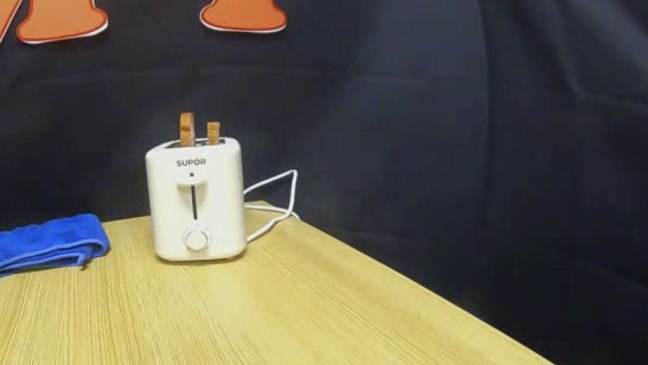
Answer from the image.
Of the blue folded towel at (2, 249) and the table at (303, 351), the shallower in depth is the table.
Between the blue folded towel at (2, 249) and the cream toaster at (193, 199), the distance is 331 mm.
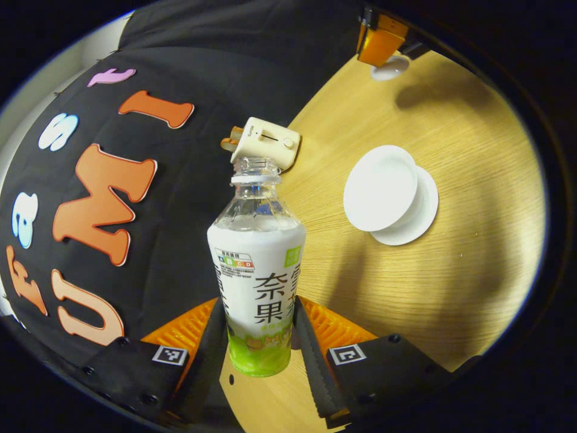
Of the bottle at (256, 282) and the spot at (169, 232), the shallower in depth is the bottle at (256, 282).
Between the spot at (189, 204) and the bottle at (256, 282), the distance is 549 mm.
